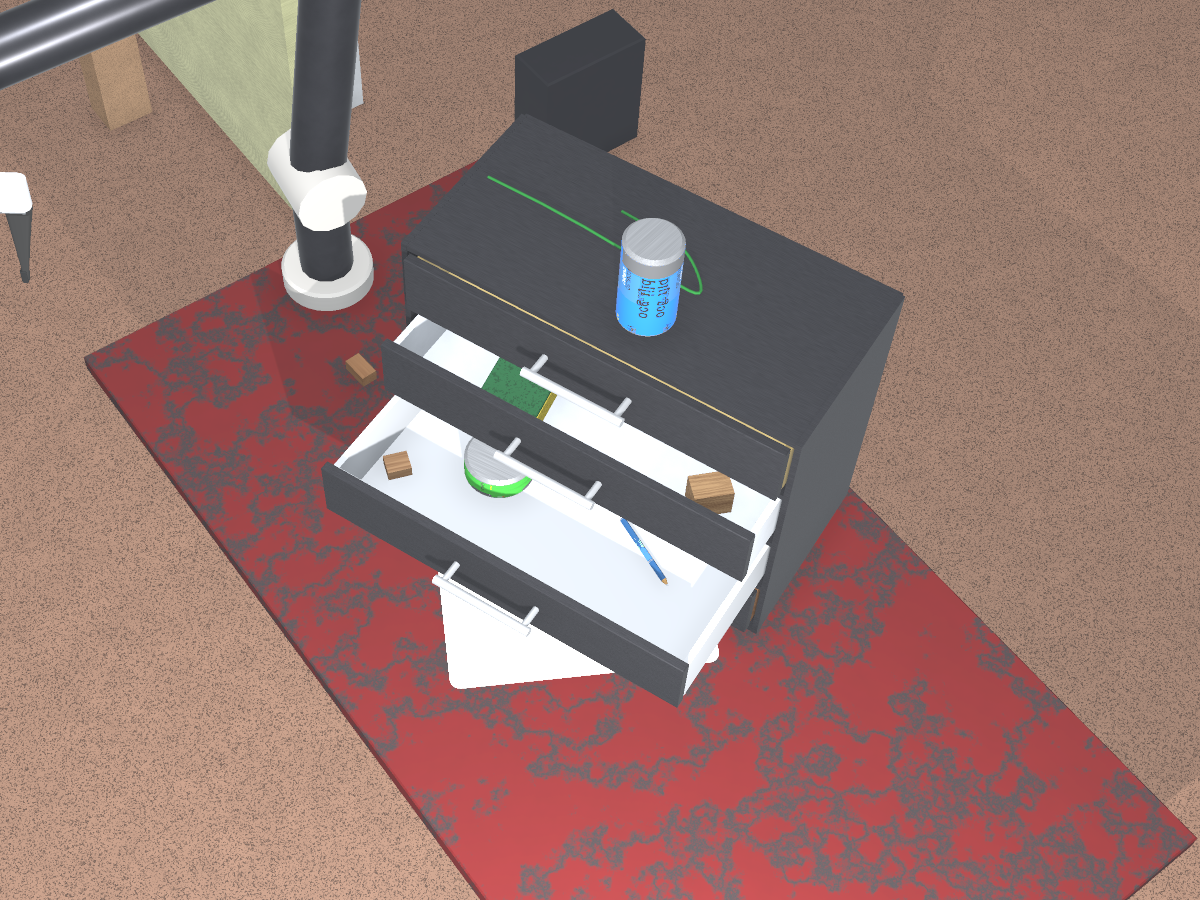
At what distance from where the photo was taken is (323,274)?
7.697 feet

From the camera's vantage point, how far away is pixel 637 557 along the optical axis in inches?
80.44

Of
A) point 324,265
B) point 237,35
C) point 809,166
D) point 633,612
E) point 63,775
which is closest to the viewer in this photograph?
point 633,612

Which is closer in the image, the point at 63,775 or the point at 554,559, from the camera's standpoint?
the point at 554,559

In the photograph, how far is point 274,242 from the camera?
3.680 m

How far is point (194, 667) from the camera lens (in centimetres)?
309.7

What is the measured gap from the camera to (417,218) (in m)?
2.478

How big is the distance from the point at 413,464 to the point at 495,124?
1958 mm

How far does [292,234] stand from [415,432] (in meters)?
1.679

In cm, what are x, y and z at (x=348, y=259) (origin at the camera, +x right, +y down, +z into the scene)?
(-33.9, -25.7, 235.1)

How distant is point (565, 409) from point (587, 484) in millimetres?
129

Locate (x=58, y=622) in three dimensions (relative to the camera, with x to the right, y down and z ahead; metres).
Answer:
(-0.974, 0.310, 3.135)

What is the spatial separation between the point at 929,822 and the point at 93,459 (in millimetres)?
1955

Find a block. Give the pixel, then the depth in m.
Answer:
(711, 491), 1.940 m

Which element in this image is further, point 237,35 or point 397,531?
point 237,35

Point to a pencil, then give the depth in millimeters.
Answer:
[643, 550], 2041 millimeters

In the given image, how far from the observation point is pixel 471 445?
2.081 m

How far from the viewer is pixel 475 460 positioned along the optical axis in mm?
2069

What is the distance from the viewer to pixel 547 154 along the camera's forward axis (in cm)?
201.9
